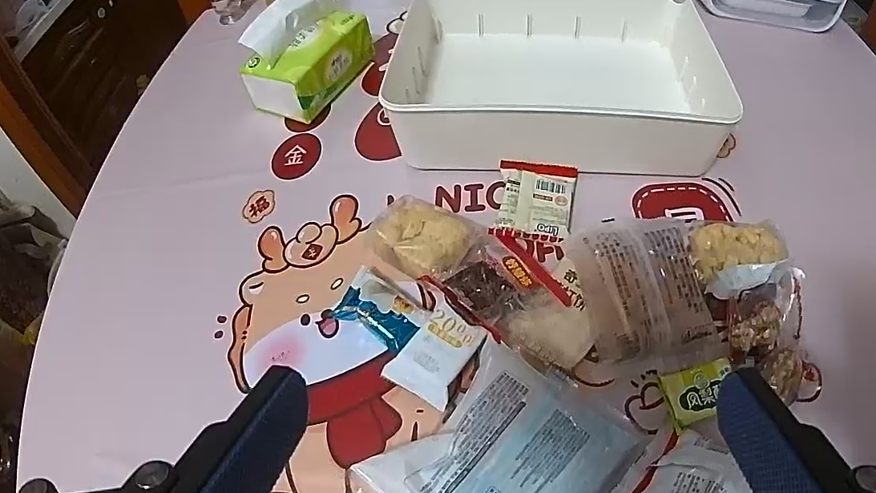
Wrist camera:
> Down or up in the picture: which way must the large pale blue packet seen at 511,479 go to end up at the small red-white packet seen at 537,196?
up
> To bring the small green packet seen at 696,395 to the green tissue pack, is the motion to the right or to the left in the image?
left
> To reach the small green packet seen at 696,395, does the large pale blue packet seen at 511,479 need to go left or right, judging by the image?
right
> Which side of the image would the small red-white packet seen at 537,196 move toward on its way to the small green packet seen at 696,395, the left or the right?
right
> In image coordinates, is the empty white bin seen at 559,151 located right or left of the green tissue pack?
right
